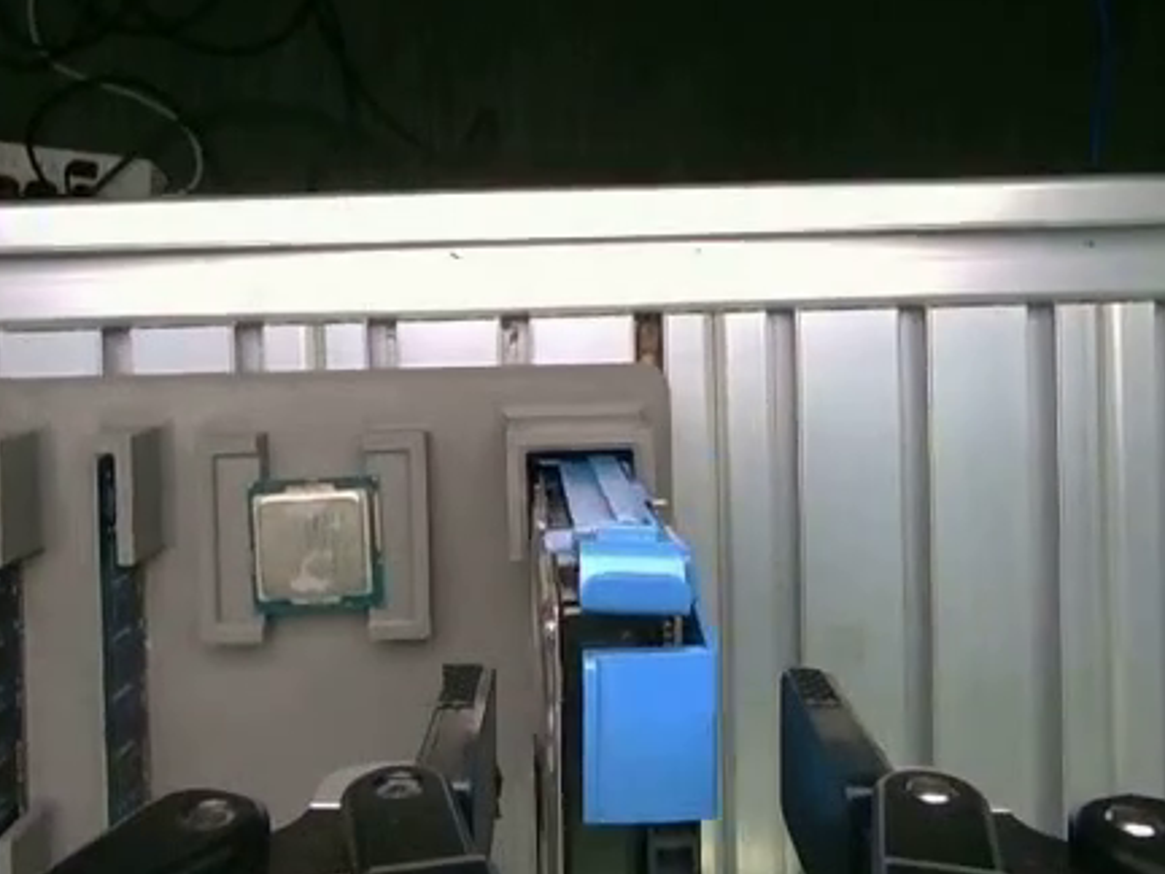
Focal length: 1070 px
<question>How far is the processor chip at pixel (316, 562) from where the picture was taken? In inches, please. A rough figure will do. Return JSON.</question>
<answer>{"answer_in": 12}</answer>
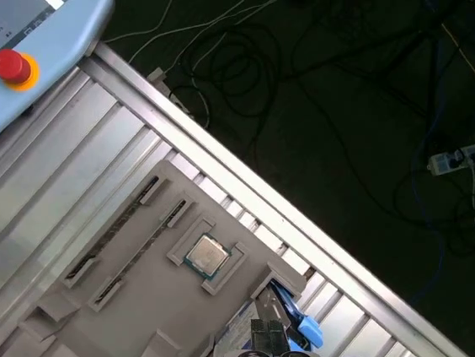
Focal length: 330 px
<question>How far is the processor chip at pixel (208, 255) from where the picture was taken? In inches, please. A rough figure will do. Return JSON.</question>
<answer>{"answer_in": 13}</answer>
